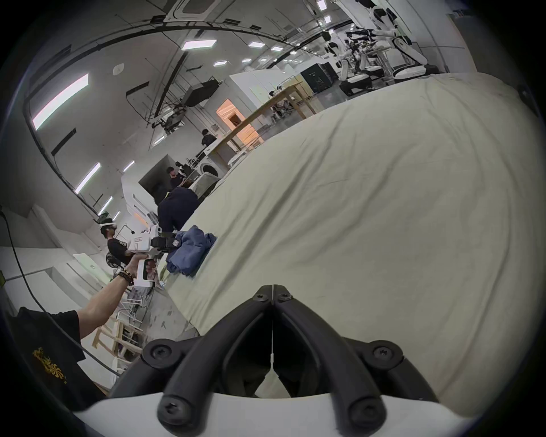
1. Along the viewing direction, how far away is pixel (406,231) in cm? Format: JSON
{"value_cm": 13.9}
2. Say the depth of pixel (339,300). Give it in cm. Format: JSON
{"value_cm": 14.3}
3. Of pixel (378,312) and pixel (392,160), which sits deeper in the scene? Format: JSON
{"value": "pixel (392,160)"}
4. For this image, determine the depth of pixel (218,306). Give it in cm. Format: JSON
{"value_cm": 24.7}
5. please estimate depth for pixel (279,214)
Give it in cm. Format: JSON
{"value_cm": 32.2}
